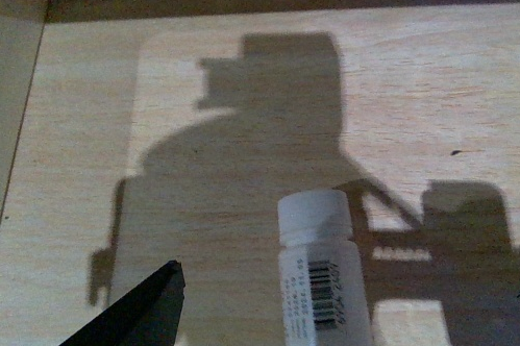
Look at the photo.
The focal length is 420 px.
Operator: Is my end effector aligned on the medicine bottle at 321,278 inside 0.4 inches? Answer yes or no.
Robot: no
